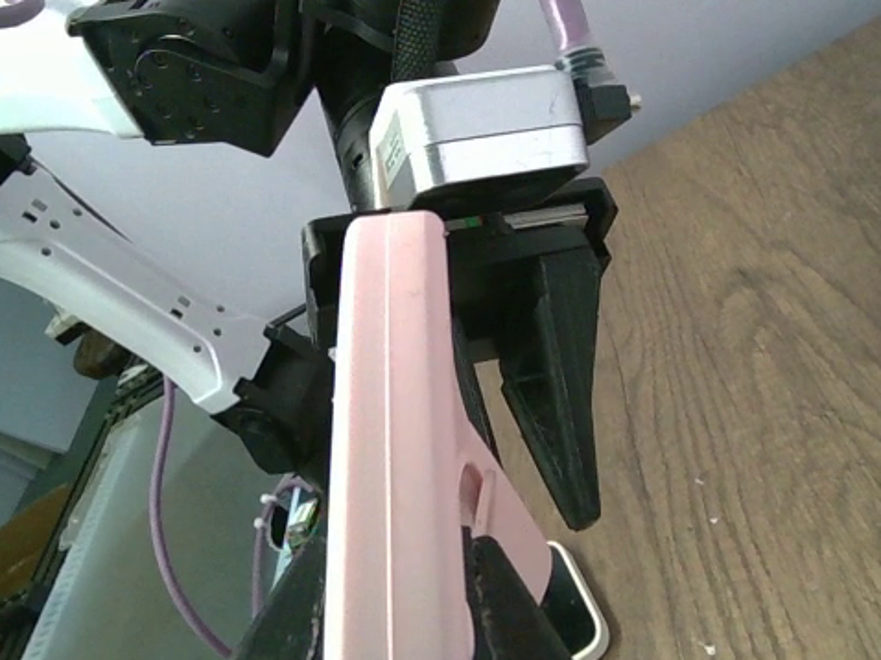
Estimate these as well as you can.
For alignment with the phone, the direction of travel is right.
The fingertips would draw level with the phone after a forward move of 221 mm.
